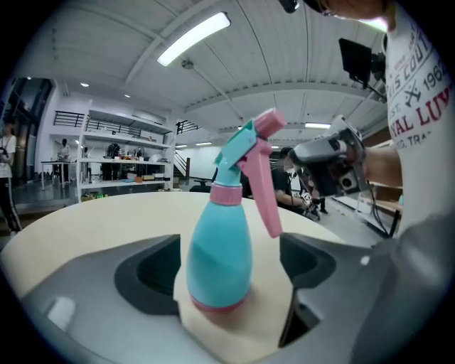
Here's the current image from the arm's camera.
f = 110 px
i need the depth for the point at (x=219, y=86)
Measure in m.
~2.00 m.
What's the spatial distance between the point at (x=151, y=160) and the point at (x=134, y=202) in m?
~2.19 m.
How far does the point at (x=134, y=202) lie from the point of view of this shot in m?
~0.41 m.
What's the distance to the point at (x=296, y=122) from the camera position in m?
~3.20 m.
What's the camera's distance to the point at (x=151, y=160) in m?
~2.06 m.
Is the gap between the camera and the point at (x=199, y=99) smaller than 1 m? Yes or no?
No.
Quick one: depth of the point at (x=270, y=102) in m?
~2.42 m.
i need the depth for the point at (x=190, y=95)
Measure in m.
~2.30 m.
